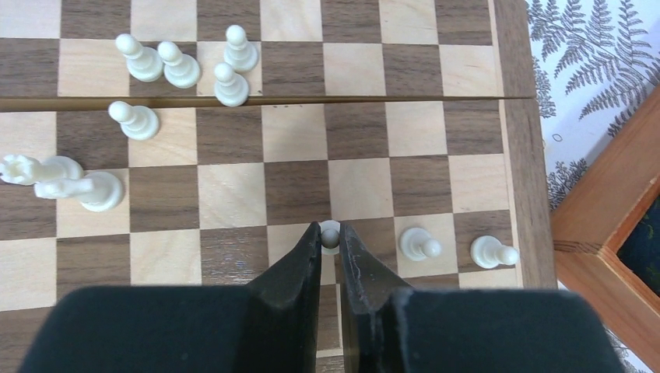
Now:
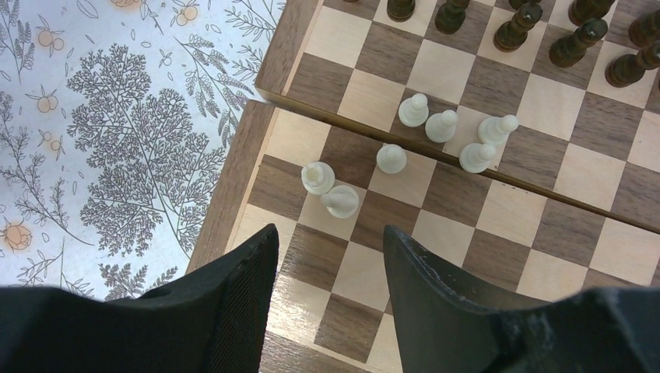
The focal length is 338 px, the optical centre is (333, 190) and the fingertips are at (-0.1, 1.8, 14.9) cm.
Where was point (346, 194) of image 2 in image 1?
[98, 181]
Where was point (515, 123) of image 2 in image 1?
[238, 34]
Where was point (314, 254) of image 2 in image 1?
[93, 265]
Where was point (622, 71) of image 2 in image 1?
out of view
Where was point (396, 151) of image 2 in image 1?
[124, 108]
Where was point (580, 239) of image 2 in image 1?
[370, 132]
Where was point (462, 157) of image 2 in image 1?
[216, 92]
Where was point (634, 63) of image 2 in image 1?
out of view
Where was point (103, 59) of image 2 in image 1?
out of view
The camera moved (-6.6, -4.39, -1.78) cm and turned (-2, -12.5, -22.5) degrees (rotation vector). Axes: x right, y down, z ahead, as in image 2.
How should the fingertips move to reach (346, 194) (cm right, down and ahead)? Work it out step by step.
Match in image 1: (98, 181)
Lens distortion: small
With the camera's turn undone = (98, 181) rotated by (2, 12.5, 22.5) degrees = (212, 104)
Shift in x = 212 - 346 = -134 px
Pixels from centre = 212 - 333 = -121 px
Depth = (focal length * move right - pixels from centre * move ahead) / shift = (338 * (-6.6) - (-121) * (-1.78)) / (-134) = (-2230.8 - 215.38) / (-134) = -2446.18 / (-134) = 18.3 cm
Right of the camera = (x - centre x) * depth / focal length = (346 - 333) * 18.3 / 338 = 0.7 cm
Down from the camera = (y - centre y) * depth / focal length = (194 - 190) * 18.3 / 338 = 0.2 cm
From the fingertips = (right, down, depth) - fingertips = (0.7, 0.2, 18.3) - (-0.1, 1.8, 14.9) = (0.8, -1.6, 3.4) cm
Between the fingers? no
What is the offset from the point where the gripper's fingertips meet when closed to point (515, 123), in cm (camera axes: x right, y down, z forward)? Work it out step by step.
Match in image 1: (238, 34)
Lens distortion: small
With the camera's turn undone = (238, 34) rotated by (2, 12.5, 22.5) degrees = (380, 12)
Shift in x = 380 - 515 = -135 px
Pixels from centre = 380 - 333 = 47 px
Depth = (focal length * move right - pixels from centre * move ahead) / shift = (338 * (-6.6) - 47 * (-1.78)) / (-135) = (-2230.8 - (-83.66)) / (-135) = -2147.14 / (-135) = 15.9 cm
Right of the camera = (x - centre x) * depth / focal length = (515 - 333) * 15.9 / 338 = 8.6 cm
Down from the camera = (y - centre y) * depth / focal length = (123 - 190) * 15.9 / 338 = -3.2 cm
From the fingertips = (right, down, depth) - fingertips = (8.6, -3.2, 15.9) - (-0.1, 1.8, 14.9) = (8.7, -5.0, 1.0) cm
Between the fingers? no
